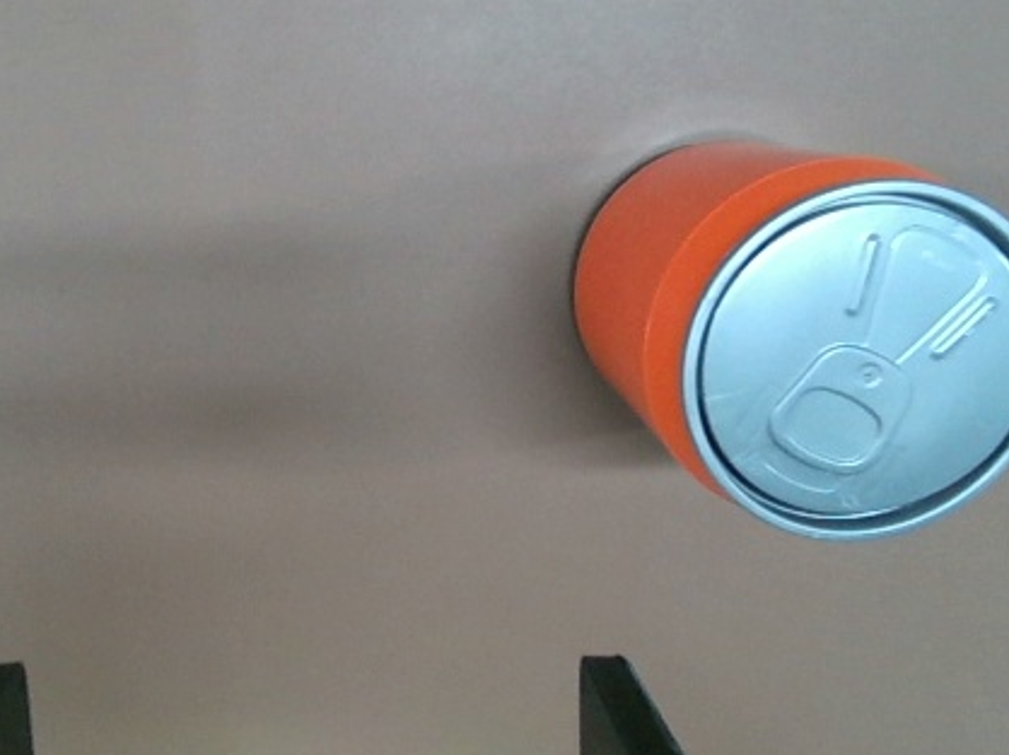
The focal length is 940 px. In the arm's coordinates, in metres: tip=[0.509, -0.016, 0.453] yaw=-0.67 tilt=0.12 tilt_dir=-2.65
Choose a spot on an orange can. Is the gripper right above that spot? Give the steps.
Orange can: pixel (824, 350)
Where the gripper would land: (376, 268)
Offset right in the image ≈ 0.205 m
Offset up in the image ≈ -0.009 m
Image right, in the arm's axes = (cos(yaw), sin(yaw)) = (cos(-0.67), sin(-0.67)) = (0.784, -0.621)
Image up, in the arm's axes = (-sin(yaw), cos(yaw)) = (0.621, 0.784)
Move = offset right * image right + offset up * image up = 0.205 * (0.784, -0.621) + (-0.009) * (0.621, 0.784) = (0.155, -0.134) m
New position = tip + move = (0.509, -0.016) + (0.155, -0.134) = (0.664, -0.150) m
Length of the move = sqrt(0.155^2 + (-0.134)^2) = 0.205 m
Lined up (within 0.02 m)? 0.205 >= 0.02, so no
